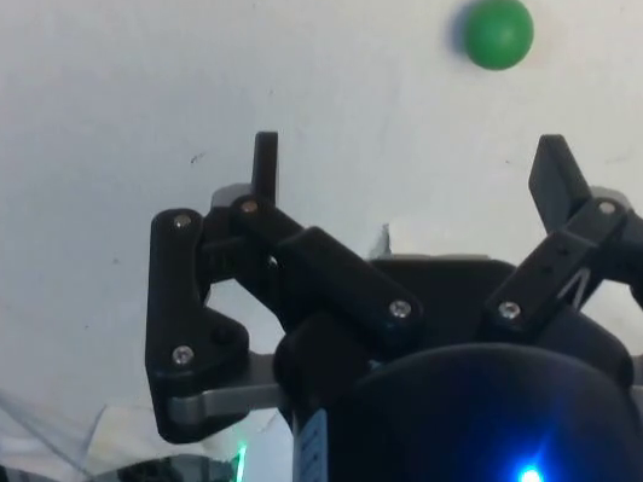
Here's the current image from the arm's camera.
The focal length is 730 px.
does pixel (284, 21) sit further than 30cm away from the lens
Yes
